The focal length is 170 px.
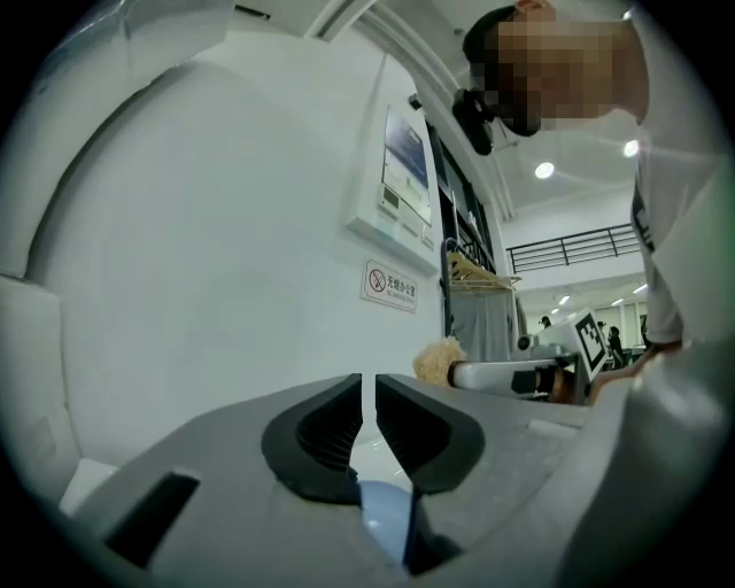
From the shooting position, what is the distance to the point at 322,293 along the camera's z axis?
0.365m

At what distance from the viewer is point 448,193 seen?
5.756 feet

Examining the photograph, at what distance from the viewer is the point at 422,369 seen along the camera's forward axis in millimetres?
138

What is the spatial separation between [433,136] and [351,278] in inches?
133.46

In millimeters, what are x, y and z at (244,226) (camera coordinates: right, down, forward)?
(-224, -115, 265)

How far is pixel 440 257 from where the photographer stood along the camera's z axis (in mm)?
714

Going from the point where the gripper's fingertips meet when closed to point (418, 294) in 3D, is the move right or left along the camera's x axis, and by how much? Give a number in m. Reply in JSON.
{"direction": "right", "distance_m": 0.175}

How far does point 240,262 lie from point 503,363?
14.80 inches

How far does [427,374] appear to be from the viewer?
134 mm

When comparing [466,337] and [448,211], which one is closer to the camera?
[466,337]

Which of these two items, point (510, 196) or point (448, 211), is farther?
point (510, 196)

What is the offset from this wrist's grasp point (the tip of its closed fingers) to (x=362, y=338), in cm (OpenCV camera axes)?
(-2.2, 6.5, 31.1)

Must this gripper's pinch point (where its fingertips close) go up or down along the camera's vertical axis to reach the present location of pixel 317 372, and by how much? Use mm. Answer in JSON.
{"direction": "down", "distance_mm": 116}

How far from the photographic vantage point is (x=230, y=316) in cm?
24.0

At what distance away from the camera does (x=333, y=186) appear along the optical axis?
0.412 metres

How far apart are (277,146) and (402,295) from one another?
0.537m

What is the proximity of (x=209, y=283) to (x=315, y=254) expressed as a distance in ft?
0.687

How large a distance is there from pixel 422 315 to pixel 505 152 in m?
4.763

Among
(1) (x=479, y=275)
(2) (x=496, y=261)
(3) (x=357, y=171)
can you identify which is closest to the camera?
(3) (x=357, y=171)

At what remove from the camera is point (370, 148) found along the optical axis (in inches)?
19.04

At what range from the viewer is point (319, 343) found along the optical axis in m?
0.346

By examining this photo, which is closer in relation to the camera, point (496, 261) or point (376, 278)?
point (376, 278)

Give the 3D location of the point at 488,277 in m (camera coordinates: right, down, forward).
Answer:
(0.628, -0.069, 0.801)

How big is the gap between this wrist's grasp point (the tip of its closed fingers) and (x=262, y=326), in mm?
255

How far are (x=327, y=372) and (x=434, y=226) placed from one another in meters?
0.709

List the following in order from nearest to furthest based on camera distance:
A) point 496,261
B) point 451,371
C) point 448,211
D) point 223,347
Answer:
point 451,371, point 223,347, point 448,211, point 496,261

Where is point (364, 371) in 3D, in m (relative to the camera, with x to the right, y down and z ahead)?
(-0.009, 0.202, 0.409)
